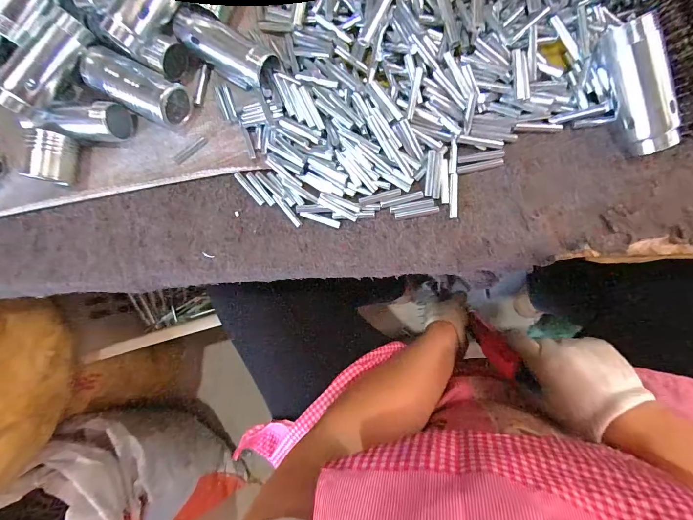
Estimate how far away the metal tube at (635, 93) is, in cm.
17.9
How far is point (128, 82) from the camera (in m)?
0.209
